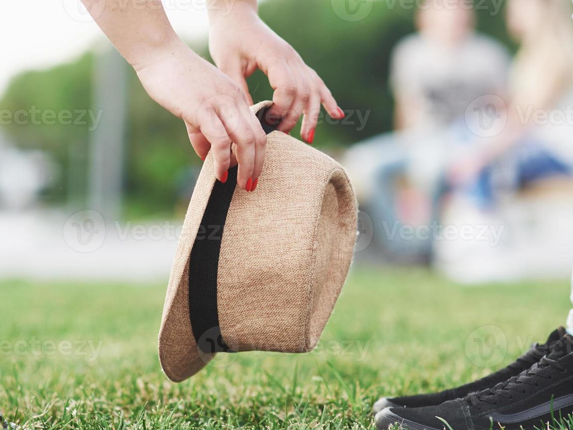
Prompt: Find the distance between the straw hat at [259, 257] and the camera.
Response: about 886 mm

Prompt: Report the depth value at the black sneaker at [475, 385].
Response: about 1033 mm

